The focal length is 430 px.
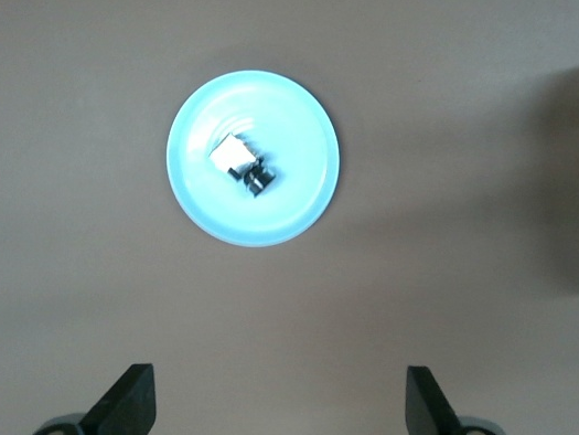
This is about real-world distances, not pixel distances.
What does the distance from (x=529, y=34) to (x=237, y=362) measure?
0.497m

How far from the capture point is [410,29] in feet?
1.459

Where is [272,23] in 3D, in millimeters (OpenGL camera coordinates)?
(-17, 203, -452)

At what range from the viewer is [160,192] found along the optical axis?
494 millimetres

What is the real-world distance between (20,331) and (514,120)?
63.6 centimetres

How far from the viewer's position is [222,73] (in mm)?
464

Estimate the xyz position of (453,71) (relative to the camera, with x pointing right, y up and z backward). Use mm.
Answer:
(175, 156, -450)

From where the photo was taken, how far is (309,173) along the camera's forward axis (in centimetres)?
47.0

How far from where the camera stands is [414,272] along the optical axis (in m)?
0.496

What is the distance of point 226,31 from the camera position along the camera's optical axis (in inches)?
17.95

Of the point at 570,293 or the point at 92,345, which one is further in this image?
the point at 92,345

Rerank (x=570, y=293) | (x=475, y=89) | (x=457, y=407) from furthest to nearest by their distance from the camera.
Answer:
1. (x=457, y=407)
2. (x=570, y=293)
3. (x=475, y=89)

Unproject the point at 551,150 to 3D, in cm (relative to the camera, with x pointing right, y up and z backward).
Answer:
(29.0, 7.4, -46.0)

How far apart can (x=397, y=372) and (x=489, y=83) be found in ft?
1.160

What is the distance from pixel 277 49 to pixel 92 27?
198mm

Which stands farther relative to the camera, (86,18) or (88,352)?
(88,352)

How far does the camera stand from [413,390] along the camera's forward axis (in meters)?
0.136

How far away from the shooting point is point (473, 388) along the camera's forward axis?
521mm

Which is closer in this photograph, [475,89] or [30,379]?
[475,89]

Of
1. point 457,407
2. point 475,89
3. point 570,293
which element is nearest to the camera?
point 475,89

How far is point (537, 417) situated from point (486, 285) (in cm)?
19.7

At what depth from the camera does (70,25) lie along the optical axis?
0.464 metres

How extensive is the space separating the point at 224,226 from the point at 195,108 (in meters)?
0.131
